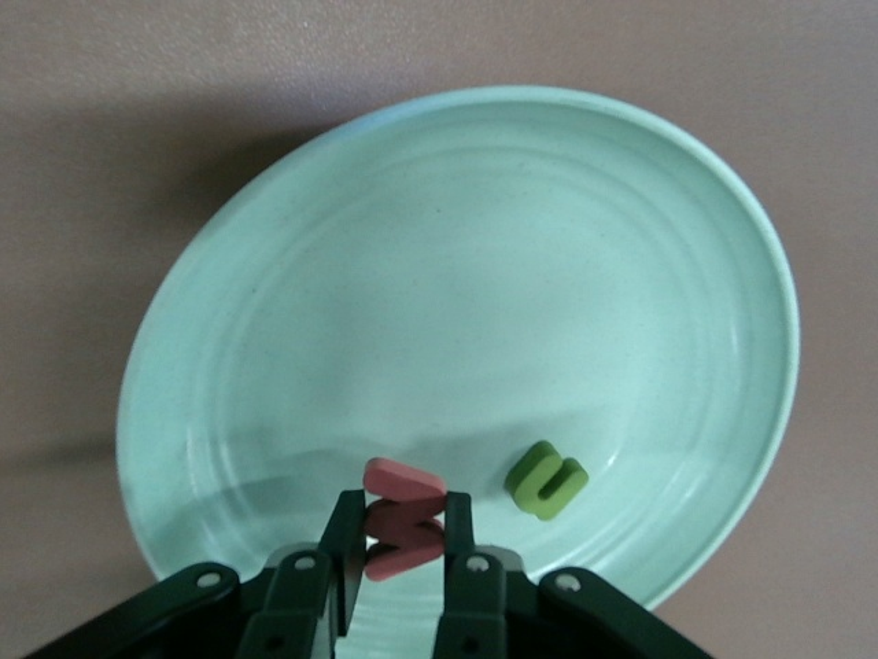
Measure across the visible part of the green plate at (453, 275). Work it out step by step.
Real span ~ 18.2 cm
Opposite edges: (144, 319), (797, 361)
Apparent span = sqrt((797 - 144)**2 + (361 - 319)**2) = 654 px
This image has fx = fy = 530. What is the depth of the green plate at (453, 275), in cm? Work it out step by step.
Depth = focal length * real span / apparent span = 530 * 18.2 / 654 = 14.7 cm
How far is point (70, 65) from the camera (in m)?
0.12
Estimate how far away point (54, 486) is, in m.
0.16
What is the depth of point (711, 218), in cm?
14.6
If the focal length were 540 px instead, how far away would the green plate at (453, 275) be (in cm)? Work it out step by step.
Depth = focal length * real span / apparent span = 540 * 18.2 / 654 = 15.0 cm
